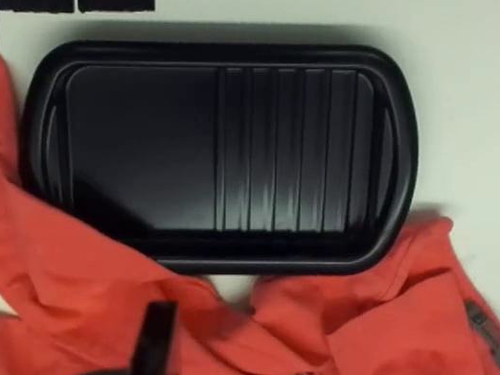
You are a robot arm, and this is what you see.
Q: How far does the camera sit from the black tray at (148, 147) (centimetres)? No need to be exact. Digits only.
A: 47
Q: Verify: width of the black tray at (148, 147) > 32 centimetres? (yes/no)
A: no
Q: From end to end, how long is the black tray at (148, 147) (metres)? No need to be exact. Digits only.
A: 0.26
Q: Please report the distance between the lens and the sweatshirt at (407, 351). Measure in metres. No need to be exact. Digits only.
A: 0.51
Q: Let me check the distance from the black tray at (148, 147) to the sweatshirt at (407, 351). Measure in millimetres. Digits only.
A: 235
